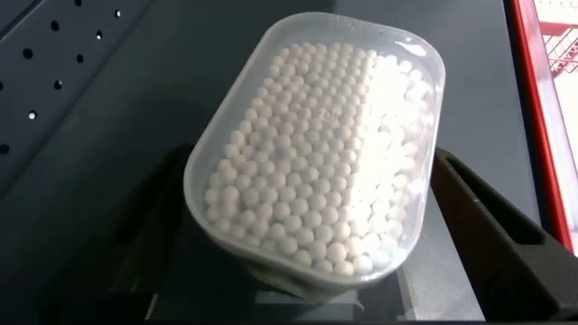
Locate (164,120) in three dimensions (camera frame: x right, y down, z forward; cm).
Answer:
(-8.2, -3.2, 19.8)

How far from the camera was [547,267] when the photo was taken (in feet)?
0.24

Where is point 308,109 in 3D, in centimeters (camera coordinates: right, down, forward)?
(0.6, -1.8, 9.3)

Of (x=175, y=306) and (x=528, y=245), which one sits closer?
(x=528, y=245)

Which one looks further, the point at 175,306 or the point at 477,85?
the point at 477,85

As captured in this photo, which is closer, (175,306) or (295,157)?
(295,157)

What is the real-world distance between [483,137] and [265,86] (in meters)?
0.15

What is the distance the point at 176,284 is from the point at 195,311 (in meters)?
0.02

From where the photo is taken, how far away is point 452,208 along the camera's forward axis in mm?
104

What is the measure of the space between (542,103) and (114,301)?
10.07 inches

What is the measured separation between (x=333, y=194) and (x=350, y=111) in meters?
0.03

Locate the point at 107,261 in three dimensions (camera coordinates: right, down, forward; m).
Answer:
(-0.044, 0.023, 0.073)

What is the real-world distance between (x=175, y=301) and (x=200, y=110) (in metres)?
0.12

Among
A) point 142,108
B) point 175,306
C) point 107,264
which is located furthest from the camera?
point 142,108

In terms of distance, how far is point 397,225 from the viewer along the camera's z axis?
7.9 centimetres

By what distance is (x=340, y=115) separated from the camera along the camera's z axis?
92mm

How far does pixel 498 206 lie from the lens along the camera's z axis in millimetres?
92

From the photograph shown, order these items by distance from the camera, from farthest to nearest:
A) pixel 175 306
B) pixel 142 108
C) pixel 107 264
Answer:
pixel 142 108
pixel 175 306
pixel 107 264

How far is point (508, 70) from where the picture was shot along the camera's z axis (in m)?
0.21

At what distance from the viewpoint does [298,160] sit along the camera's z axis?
0.278ft

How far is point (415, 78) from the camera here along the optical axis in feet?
0.33

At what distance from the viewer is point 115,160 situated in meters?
0.19

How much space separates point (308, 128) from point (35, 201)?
18.4 cm
